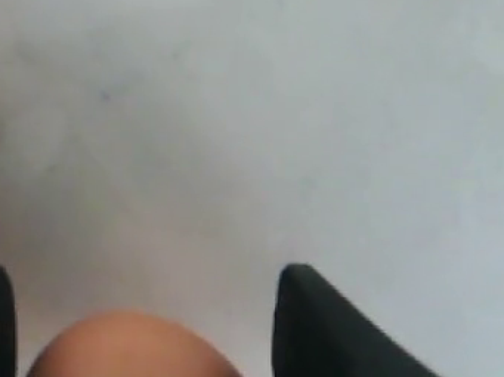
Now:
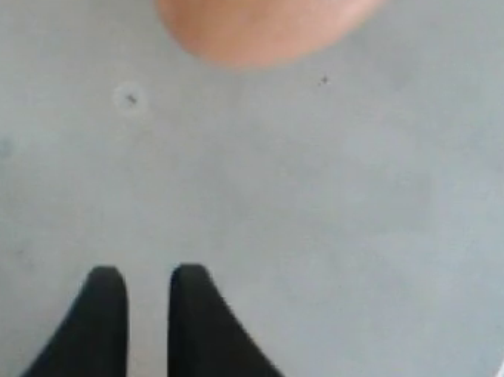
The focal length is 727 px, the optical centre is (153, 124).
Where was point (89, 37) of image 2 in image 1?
out of view
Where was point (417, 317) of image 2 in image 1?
out of view
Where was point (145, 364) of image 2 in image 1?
[325, 220]
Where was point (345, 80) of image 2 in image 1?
out of view
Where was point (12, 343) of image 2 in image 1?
[153, 171]
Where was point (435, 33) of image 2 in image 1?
out of view
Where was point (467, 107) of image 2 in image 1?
out of view
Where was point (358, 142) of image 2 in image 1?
out of view
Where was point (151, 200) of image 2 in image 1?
out of view
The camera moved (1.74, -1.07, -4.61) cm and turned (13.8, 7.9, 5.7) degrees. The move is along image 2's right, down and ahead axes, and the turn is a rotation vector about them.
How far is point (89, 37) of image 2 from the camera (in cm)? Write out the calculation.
In image 1: out of view, so can't triangulate
Depth ≈ 15.5 cm
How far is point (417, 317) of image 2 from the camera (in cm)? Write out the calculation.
In image 1: out of view, so can't triangulate
Depth ≈ 16.4 cm
